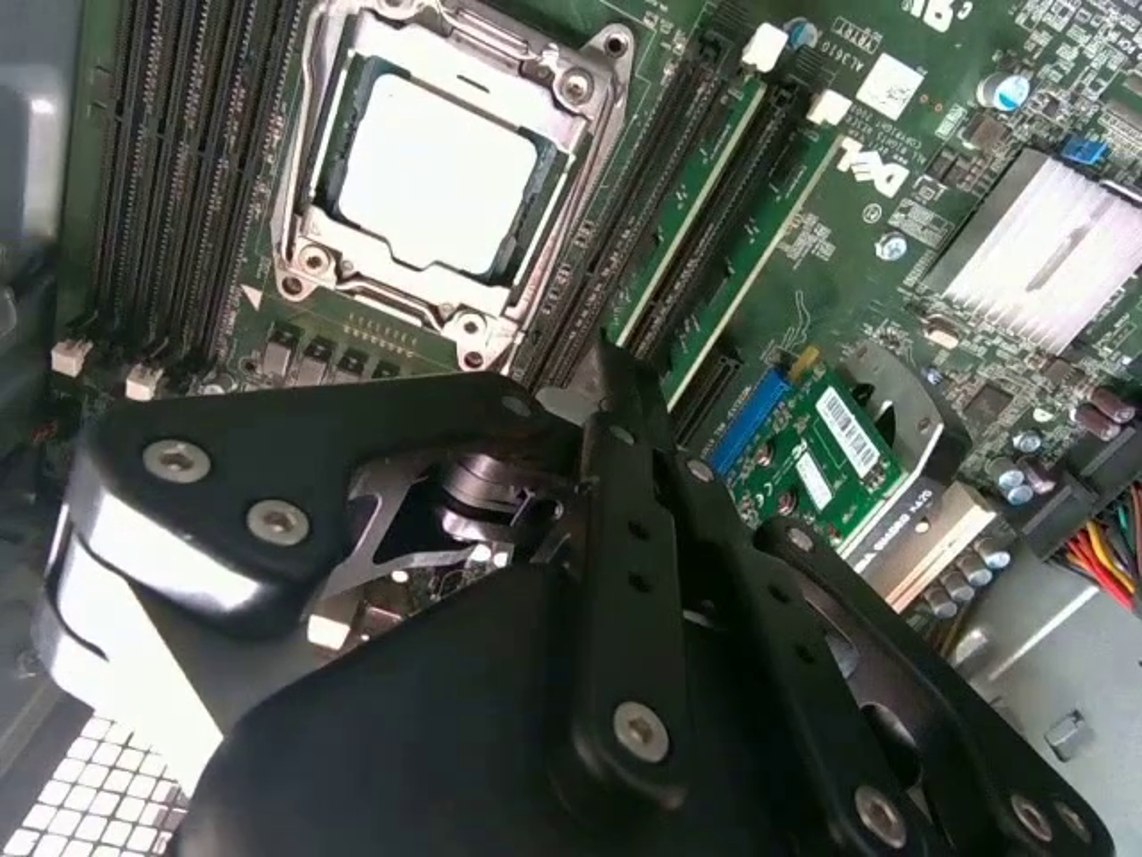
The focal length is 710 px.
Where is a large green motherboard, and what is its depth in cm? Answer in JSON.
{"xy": [778, 204], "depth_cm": 16.8}
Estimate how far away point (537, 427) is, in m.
0.120
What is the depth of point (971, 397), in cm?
22.4
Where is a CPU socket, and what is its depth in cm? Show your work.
Location: (454, 134)
Edges: (291, 155), (585, 204)
Apparent span = √((585 - 291)² + (204 - 155)²) = 298 px
Physical span ≈ 7.7 cm
Depth = focal length × physical span / apparent span = 710 × 7.7 / 298 = 18.3 cm
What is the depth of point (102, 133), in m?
0.181
